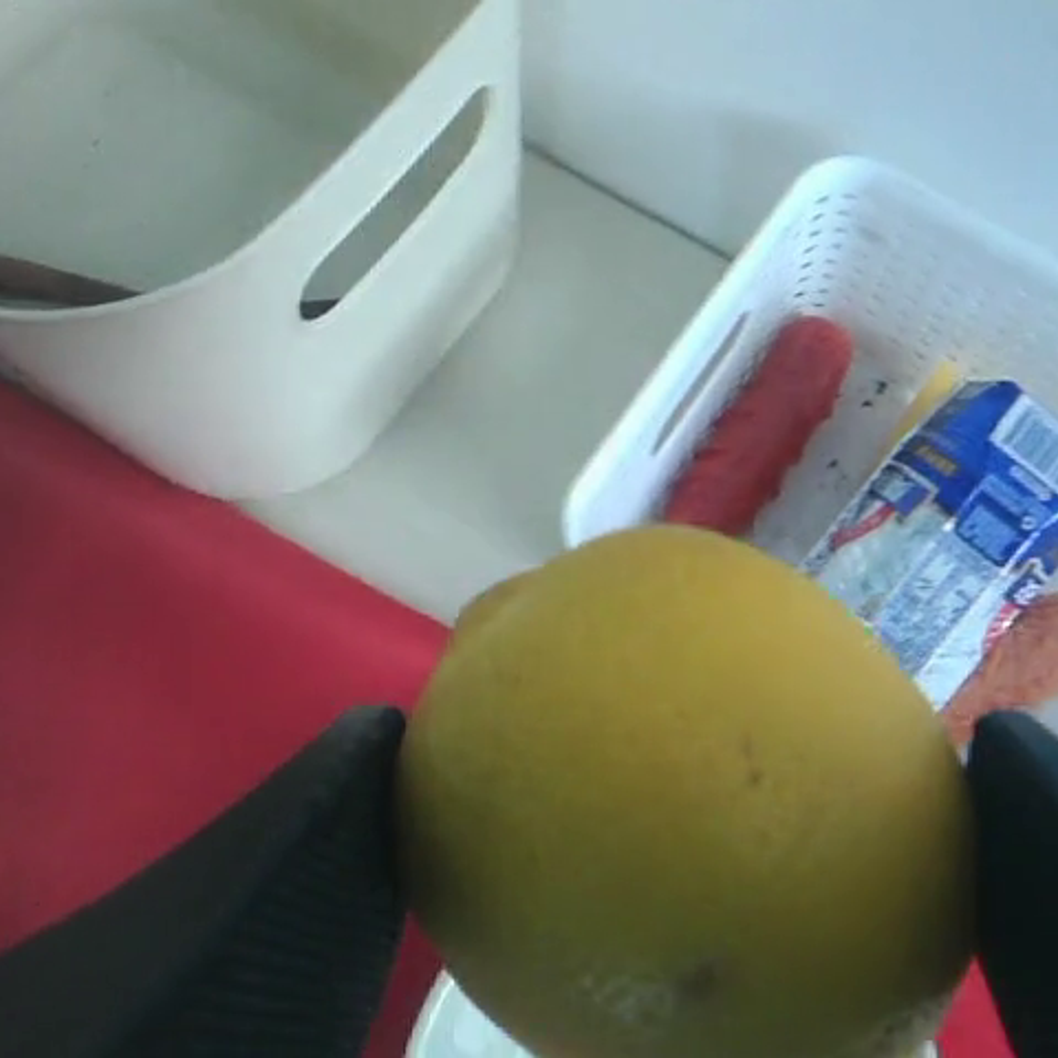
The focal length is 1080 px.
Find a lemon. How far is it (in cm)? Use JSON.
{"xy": [688, 750], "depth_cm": 8.9}
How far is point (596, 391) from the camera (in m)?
0.379
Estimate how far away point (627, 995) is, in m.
0.067
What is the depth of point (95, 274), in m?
0.381
